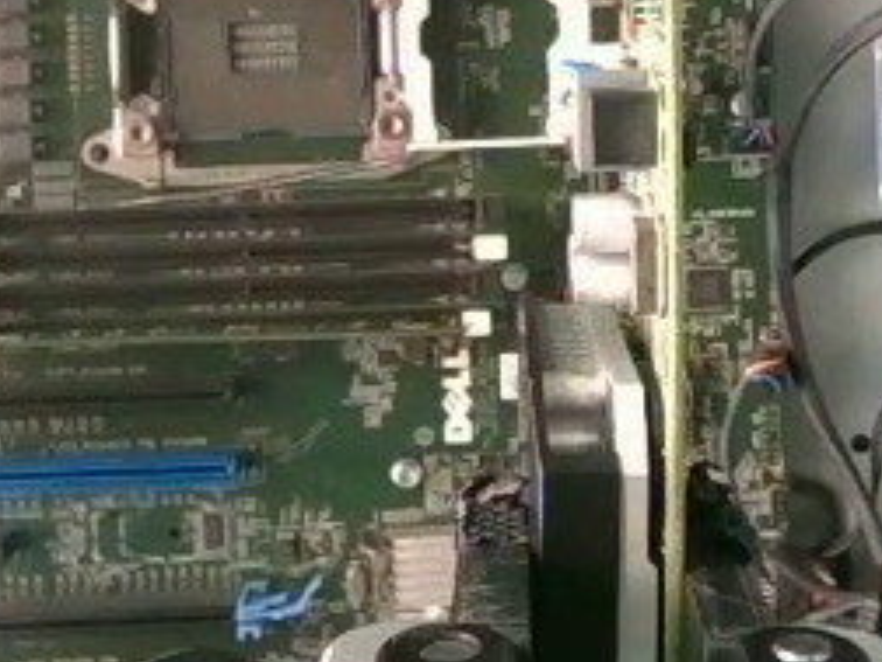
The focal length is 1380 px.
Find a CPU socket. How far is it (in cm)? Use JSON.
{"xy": [267, 26], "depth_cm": 38.5}
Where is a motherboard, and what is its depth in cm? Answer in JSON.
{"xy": [134, 106], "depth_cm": 38.3}
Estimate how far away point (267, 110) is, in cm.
38.4
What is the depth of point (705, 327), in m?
0.391
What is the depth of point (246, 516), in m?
0.384
